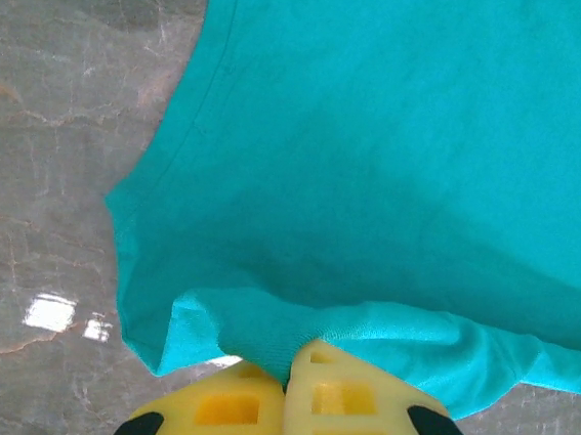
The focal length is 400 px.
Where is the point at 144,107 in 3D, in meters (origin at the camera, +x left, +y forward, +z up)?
(0.078, 0.213, 0.059)

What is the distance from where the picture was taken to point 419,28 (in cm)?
24.1

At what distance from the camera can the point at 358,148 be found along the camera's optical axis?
246mm

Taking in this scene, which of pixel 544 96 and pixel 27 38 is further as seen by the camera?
pixel 544 96

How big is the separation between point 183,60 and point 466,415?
310 mm

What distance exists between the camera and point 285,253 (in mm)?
245

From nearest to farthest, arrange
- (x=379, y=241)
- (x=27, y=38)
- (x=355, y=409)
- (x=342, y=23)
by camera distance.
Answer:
(x=355, y=409)
(x=27, y=38)
(x=342, y=23)
(x=379, y=241)

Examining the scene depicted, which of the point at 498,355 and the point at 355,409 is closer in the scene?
the point at 355,409

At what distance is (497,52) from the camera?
0.26 meters

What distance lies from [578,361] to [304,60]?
297 mm

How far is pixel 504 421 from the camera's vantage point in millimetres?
327

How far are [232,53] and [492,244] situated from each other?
0.699 ft

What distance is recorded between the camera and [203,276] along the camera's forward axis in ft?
0.76

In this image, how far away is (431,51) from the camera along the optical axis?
0.806 ft

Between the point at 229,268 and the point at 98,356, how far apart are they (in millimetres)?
93

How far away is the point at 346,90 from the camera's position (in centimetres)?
23.8

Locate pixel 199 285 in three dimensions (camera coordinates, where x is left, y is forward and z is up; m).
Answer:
(0.052, 0.230, -0.039)

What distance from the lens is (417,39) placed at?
0.24 m

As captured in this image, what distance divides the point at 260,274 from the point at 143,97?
0.391ft

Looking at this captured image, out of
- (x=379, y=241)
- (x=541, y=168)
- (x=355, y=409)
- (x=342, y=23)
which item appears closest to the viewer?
(x=355, y=409)

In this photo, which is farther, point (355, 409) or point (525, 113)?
point (525, 113)

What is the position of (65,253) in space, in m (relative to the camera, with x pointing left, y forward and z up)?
(0.124, 0.218, -0.020)

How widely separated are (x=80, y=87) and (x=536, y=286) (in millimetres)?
323
